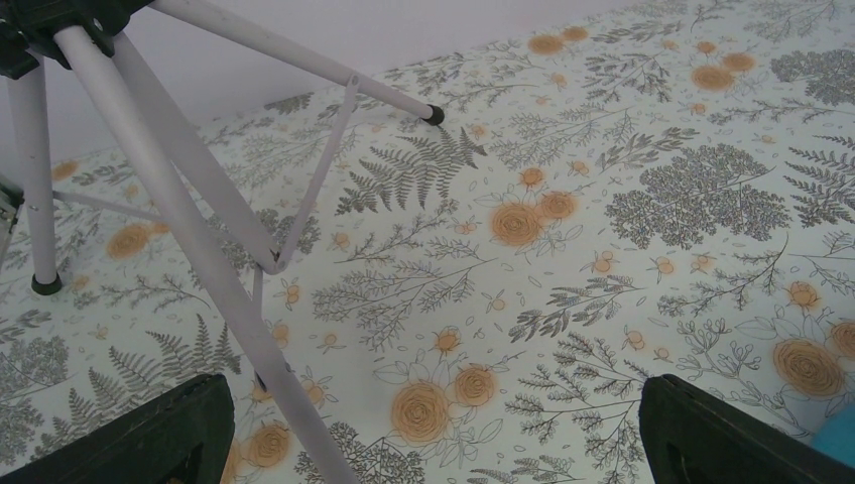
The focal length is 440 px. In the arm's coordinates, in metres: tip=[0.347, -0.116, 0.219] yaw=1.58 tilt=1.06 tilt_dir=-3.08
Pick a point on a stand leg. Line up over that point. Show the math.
Stand leg: pixel (96, 71)
Going straight down, the gripper lands: below the image
Gap right in the image ≈ -0.122 m
Gap up in the image ≈ 0.112 m
Image right, in the arm's axes = (cos(yaw), sin(yaw)) = (cos(1.58), sin(1.58)) = (-0.009, 1.000)
Image up, in the arm's axes = (-sin(yaw), cos(yaw)) = (-1.000, -0.009)
Move = gap right × image right + gap up × image up = -0.122 × (-0.009, 1.000) + 0.112 × (-1.000, -0.009) = (-0.111, -0.123) m
Target = tip + move = (0.347, -0.116) + (-0.111, -0.123) = (0.236, -0.239) m
Length of the move = √((-0.111)² + (-0.123)²) = 0.166 m
Lined up to begin with (within 0.02 m)? 0.166 ≥ 0.02, so no
